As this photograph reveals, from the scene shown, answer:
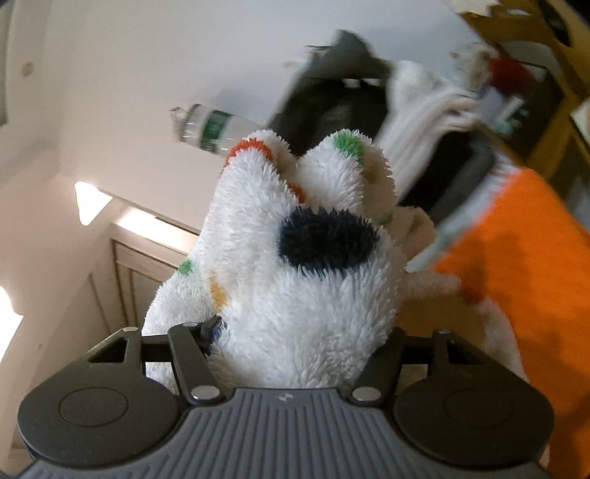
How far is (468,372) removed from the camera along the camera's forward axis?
0.06m

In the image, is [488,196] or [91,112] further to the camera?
[91,112]

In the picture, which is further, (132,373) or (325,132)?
(325,132)

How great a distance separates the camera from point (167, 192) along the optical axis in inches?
53.28

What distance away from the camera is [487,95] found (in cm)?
60.4

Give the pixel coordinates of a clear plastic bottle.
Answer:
(206, 127)

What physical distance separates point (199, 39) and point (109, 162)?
0.87 meters

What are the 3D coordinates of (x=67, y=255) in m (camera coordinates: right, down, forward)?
(-2.274, 0.078, 2.161)

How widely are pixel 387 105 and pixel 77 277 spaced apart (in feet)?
11.18

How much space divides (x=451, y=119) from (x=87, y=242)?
329.4 centimetres

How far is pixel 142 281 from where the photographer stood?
11.645 ft

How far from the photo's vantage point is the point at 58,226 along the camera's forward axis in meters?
1.85

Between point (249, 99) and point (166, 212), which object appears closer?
point (249, 99)

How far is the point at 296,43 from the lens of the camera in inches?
31.26

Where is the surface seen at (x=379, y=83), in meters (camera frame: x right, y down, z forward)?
(0.150, -0.268, 0.373)

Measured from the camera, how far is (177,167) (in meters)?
1.23

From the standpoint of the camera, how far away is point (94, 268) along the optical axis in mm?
2878

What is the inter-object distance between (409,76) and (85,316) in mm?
4296
